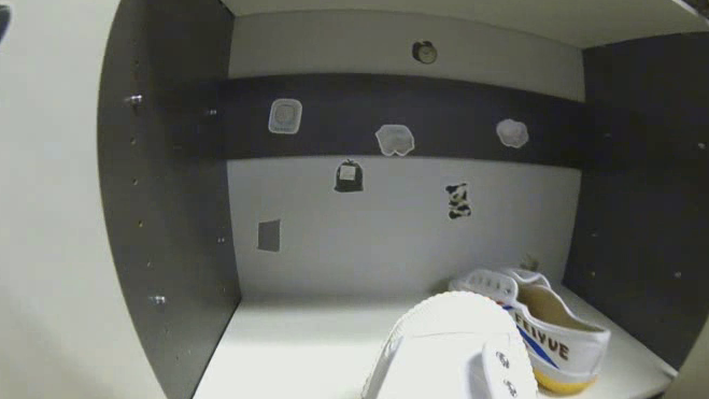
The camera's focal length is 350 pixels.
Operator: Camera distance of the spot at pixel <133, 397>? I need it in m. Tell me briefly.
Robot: Depth: 0.126 m.
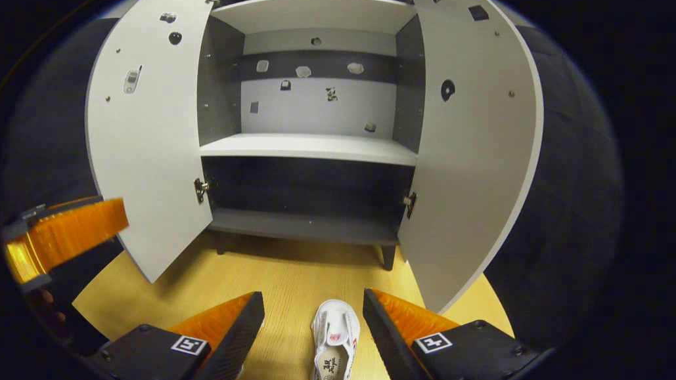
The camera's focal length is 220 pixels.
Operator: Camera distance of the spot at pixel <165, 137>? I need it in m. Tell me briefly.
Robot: Depth: 0.253 m.
